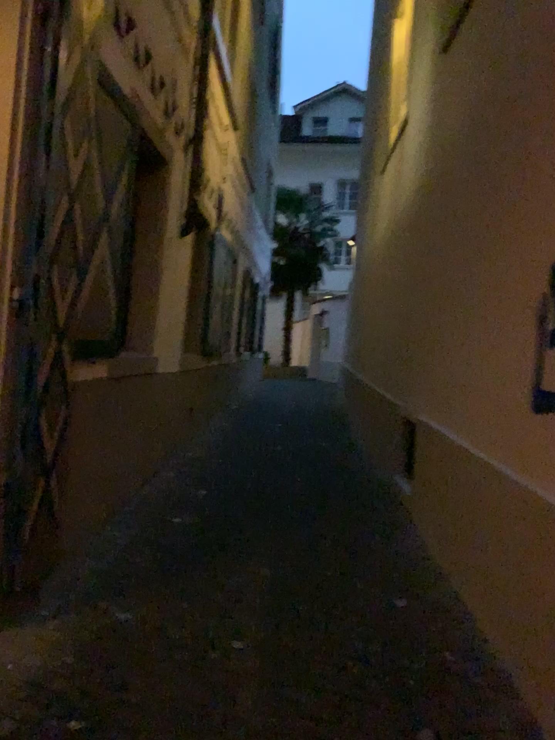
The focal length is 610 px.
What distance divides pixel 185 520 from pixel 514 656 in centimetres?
234

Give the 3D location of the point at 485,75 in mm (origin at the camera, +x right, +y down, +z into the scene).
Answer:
(1184, -1623, 3465)

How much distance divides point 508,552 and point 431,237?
2.72 metres

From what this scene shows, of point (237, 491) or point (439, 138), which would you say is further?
point (237, 491)

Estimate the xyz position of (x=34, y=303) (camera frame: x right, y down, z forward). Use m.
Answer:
(-0.98, -0.24, 2.49)

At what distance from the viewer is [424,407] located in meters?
4.41

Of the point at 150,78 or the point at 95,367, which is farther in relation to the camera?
the point at 150,78

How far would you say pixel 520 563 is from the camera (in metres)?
2.39

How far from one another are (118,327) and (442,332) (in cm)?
211

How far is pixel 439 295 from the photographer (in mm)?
4227

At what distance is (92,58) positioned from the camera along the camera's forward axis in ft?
8.93

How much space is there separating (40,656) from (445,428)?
2.52 metres

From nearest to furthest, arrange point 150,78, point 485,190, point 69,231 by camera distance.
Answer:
1. point 69,231
2. point 485,190
3. point 150,78

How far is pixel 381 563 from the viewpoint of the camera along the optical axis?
3551 millimetres

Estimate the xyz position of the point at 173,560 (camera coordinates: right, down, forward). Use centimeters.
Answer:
(-59, 113, 349)

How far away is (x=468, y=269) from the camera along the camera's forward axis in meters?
3.56

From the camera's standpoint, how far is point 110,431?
385 cm

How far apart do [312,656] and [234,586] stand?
2.50 feet

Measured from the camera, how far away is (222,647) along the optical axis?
102 inches

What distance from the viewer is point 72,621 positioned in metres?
2.69

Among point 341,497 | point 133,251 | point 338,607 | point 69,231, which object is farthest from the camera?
point 341,497

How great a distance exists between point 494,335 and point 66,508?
2.35 meters

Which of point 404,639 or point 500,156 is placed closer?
point 404,639
